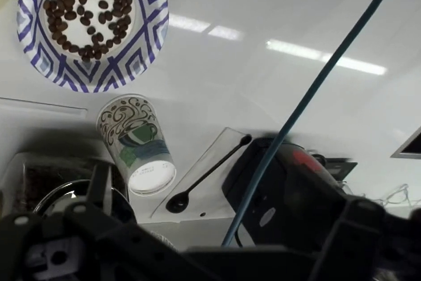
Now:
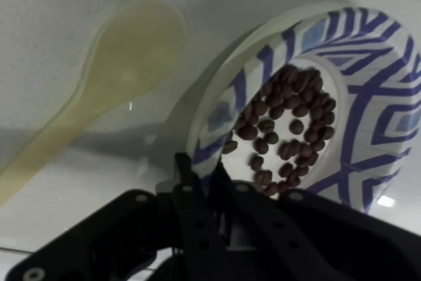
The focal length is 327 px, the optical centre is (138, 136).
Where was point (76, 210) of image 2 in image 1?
out of view
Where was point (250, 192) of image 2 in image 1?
on the gripper
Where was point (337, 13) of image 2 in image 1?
out of view
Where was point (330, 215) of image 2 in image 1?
on the gripper
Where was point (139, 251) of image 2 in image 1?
on the gripper
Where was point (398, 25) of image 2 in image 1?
out of view
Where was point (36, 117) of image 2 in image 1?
out of view
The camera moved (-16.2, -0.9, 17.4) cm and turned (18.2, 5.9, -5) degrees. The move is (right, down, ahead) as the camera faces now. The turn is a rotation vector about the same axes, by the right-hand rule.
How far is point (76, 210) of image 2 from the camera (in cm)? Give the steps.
Same point in image 1: out of view, so can't triangulate
Depth: about 17.8 cm
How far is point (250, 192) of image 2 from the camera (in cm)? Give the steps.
Same point in image 1: it moves with the camera, so can't triangulate
Depth: about 12.5 cm
